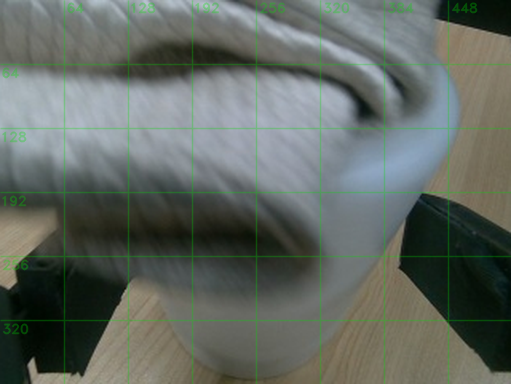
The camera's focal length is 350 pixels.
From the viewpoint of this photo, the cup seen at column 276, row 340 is 11.7 centimetres away.
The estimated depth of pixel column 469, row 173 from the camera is 24.1 centimetres.
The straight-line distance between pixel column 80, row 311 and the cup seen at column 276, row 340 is 6.9 centimetres.
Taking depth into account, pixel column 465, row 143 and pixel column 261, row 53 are 24.5 centimetres apart.
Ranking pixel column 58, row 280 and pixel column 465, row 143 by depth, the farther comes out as pixel column 465, row 143.
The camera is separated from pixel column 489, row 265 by 7.0 centimetres.
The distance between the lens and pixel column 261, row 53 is 6.9 centimetres.
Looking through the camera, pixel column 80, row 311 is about 7.0 centimetres away.
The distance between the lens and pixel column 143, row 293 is 16.6 centimetres.
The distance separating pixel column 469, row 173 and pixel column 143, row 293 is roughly 22.1 centimetres.
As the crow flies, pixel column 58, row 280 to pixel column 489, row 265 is 8.3 centimetres.
